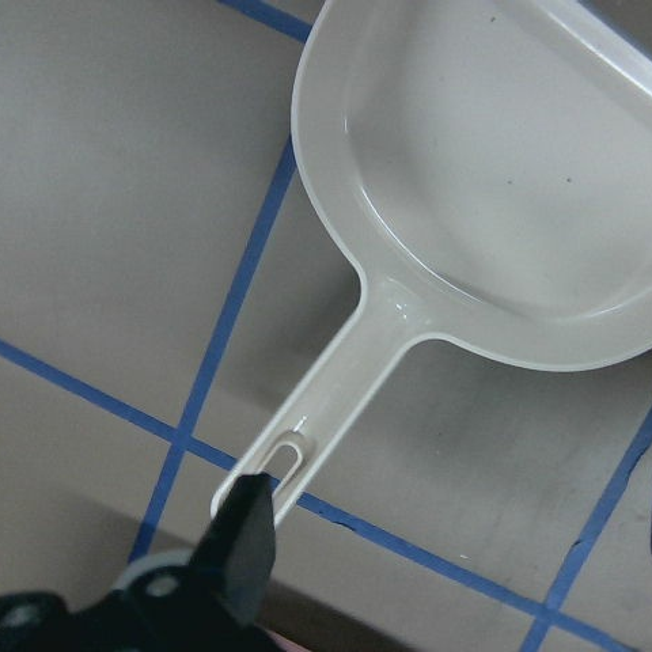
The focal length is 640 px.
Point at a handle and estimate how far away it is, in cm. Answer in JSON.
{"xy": [386, 325], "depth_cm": 32.0}
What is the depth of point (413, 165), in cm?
33.4
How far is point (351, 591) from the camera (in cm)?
38.7
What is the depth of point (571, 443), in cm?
35.6
